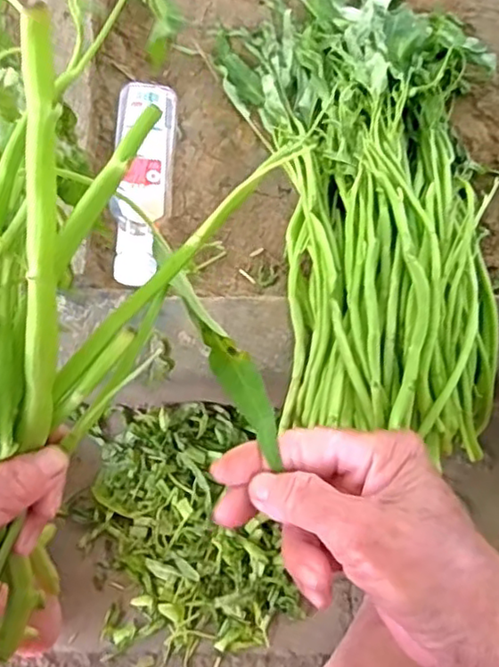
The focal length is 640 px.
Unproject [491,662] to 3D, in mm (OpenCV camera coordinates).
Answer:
(85, 115, 225)

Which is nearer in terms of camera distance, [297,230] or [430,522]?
[430,522]

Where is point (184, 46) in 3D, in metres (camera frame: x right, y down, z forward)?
(-0.076, -0.325, 0.747)

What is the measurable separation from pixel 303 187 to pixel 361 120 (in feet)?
0.29

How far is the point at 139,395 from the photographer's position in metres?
0.70

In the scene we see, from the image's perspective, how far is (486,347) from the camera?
2.020ft

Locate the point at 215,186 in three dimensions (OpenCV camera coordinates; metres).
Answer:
(-0.038, -0.156, 0.698)

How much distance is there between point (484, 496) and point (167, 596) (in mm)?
350

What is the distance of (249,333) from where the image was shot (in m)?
0.62

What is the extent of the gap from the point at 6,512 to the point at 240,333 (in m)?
0.39

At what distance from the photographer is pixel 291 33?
744mm

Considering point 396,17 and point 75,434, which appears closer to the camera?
point 75,434

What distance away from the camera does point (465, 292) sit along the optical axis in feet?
1.89

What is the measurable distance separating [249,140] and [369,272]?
0.741 feet

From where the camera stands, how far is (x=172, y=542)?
65.2 cm

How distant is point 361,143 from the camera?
64.6 cm

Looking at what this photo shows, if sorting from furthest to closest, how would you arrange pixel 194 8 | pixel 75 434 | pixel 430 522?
pixel 194 8 → pixel 75 434 → pixel 430 522

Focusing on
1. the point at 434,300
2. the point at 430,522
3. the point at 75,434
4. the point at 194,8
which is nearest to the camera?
the point at 430,522

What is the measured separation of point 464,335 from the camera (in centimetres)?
56.4

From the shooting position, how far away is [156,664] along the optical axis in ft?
2.07

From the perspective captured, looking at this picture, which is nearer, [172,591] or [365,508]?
[365,508]

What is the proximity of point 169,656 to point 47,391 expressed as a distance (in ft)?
1.59

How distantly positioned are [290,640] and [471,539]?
1.535 feet
